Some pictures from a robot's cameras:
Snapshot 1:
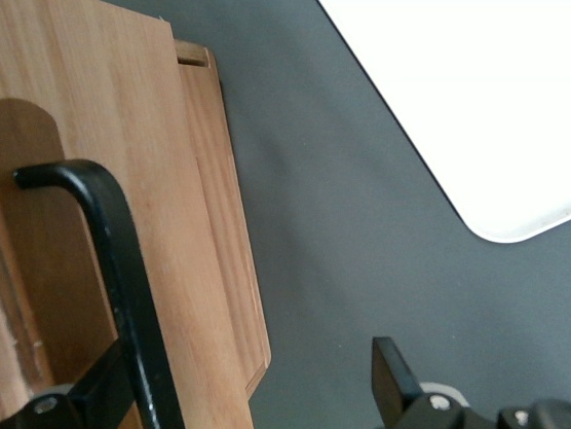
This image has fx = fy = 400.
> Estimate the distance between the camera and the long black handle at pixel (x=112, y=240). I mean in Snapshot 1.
About 114 millimetres
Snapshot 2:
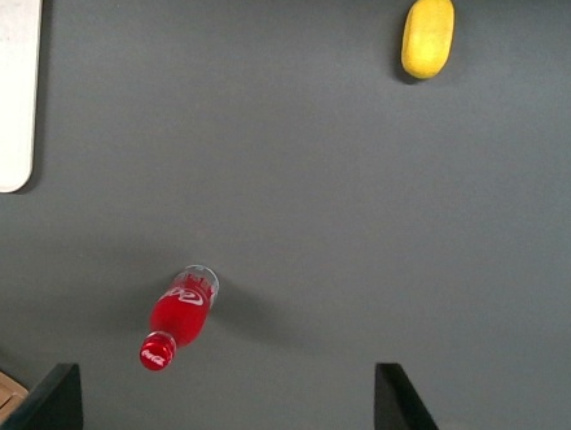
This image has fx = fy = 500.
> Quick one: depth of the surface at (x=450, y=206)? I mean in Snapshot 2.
About 592 millimetres
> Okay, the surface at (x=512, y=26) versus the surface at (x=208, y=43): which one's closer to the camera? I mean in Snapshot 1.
The surface at (x=512, y=26)
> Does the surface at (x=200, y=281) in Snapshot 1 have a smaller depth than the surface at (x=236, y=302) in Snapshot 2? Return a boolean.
True
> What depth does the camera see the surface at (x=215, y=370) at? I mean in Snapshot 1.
About 226 millimetres
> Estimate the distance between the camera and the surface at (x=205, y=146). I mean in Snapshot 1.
About 353 millimetres
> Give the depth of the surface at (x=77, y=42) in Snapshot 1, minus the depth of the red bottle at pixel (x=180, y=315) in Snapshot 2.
-311 millimetres
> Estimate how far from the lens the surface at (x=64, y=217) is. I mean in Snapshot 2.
About 592 millimetres
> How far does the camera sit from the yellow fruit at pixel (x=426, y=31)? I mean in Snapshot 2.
About 508 millimetres
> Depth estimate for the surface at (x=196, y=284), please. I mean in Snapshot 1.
About 222 millimetres
